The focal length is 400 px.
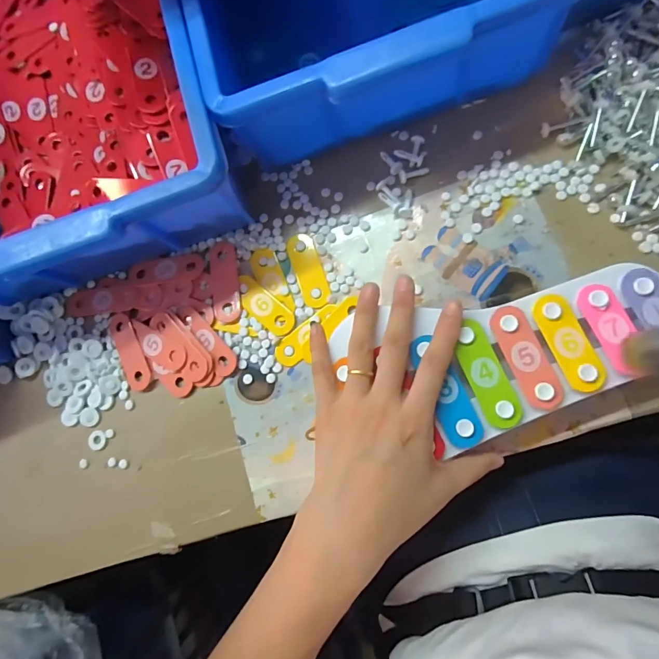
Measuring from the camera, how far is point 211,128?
0.829ft

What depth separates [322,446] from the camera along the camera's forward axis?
24.6 cm

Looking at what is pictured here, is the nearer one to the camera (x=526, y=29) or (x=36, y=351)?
(x=526, y=29)

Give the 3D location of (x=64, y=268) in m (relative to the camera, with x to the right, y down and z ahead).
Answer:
(-0.212, -0.050, 0.332)

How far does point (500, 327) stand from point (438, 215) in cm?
10.7

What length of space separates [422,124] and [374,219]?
0.291 ft

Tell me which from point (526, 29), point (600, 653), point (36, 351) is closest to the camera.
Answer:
point (600, 653)

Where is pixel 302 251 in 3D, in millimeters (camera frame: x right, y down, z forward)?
(-22, -65, 331)

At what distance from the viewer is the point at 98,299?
0.360 metres

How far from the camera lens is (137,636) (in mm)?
415

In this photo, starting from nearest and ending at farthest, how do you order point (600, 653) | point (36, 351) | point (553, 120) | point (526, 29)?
point (600, 653), point (526, 29), point (553, 120), point (36, 351)

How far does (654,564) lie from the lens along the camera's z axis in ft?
0.846

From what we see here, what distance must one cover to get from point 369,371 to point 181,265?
0.628 ft

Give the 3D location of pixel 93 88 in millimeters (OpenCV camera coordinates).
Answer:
(-196, -201, 340)

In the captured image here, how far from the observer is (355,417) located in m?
0.245

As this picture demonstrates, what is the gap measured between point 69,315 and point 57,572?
0.214 metres

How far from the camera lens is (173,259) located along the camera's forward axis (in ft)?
1.125

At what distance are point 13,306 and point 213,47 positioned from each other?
0.900 feet

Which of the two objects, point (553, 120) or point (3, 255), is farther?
point (553, 120)

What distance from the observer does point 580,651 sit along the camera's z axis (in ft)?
0.678

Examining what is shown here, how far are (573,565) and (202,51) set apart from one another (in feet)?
1.361

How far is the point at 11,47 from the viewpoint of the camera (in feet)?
1.232

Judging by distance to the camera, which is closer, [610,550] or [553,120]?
[610,550]
